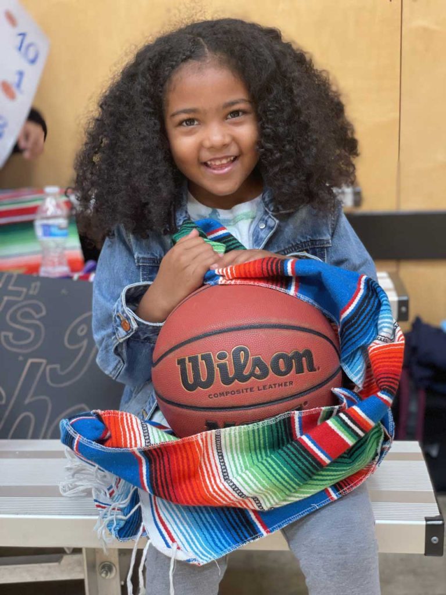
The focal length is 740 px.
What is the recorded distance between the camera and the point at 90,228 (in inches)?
72.3

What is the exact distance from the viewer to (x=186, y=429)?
1.36 metres

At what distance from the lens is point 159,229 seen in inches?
64.6

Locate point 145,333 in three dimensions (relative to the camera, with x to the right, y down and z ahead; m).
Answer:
(-0.16, 0.08, 1.58)

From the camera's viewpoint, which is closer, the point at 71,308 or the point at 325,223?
the point at 325,223

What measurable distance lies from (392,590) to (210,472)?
101 cm

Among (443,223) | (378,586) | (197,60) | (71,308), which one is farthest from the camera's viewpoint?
(443,223)

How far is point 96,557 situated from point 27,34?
5.93ft

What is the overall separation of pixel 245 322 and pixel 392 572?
1.20 metres

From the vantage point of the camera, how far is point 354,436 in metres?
1.27

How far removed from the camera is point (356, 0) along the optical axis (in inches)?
108

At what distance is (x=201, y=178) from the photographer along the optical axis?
159cm

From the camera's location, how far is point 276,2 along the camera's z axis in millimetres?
2768

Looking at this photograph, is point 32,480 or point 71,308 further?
point 71,308

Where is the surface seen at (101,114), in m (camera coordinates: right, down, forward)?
(-0.29, -0.43, 1.74)

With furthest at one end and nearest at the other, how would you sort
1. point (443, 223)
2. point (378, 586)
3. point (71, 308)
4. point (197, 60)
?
point (443, 223) → point (71, 308) → point (197, 60) → point (378, 586)

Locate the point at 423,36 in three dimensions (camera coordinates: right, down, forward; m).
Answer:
(0.74, -0.96, 2.74)

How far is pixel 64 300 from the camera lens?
2.46m

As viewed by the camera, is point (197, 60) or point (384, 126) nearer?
point (197, 60)

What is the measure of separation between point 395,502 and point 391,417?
0.26 metres

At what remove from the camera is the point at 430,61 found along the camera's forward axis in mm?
2766

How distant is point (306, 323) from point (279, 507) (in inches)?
13.1

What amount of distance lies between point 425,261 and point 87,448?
1935 millimetres
